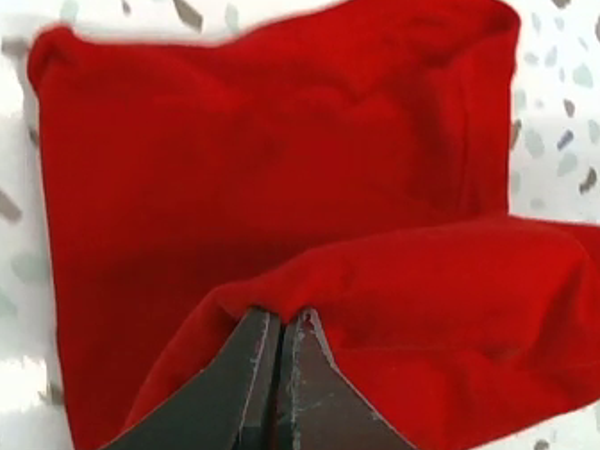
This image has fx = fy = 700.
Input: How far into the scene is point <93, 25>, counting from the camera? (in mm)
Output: around 276 millimeters
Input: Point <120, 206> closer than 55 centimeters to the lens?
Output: yes
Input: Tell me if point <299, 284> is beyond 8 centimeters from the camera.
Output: yes
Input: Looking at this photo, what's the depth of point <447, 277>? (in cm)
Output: around 17.9 centimeters
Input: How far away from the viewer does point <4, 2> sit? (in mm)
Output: around 259 millimeters
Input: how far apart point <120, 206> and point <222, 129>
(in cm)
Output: around 5.4 centimeters
